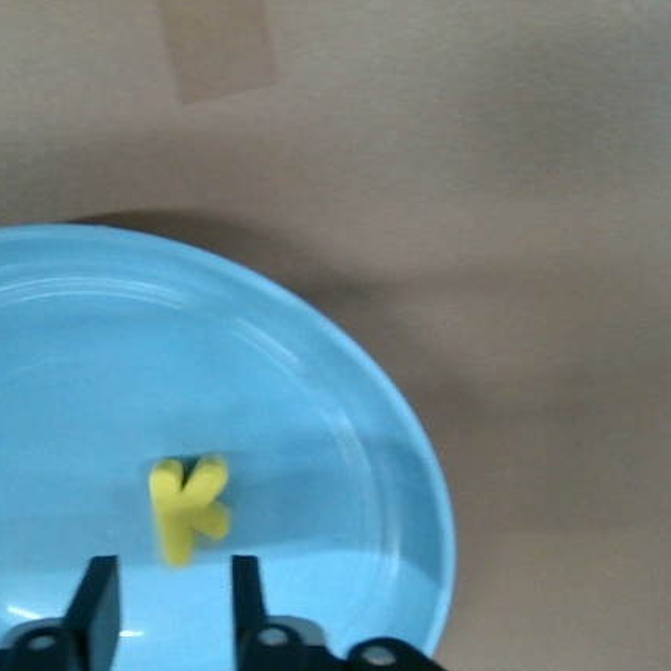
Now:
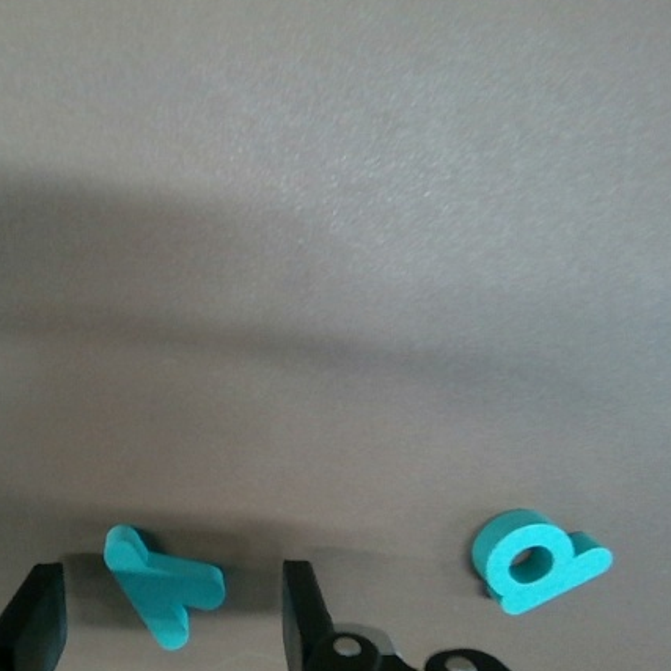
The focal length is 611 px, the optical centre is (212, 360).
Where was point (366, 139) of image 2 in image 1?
out of view
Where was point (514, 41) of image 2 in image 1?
out of view
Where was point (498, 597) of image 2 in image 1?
out of view
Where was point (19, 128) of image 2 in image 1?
out of view
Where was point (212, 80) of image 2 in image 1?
out of view
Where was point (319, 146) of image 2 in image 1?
out of view
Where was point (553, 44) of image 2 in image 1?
out of view
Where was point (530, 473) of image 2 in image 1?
out of view
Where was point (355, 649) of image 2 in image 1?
on the gripper
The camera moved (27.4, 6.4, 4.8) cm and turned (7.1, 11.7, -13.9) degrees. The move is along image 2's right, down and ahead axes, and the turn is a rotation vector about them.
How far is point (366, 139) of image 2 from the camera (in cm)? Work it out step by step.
In image 1: out of view, so can't triangulate
Depth: about 13.5 cm
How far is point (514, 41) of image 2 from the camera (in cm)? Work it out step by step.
In image 1: out of view, so can't triangulate
Depth: about 13.1 cm
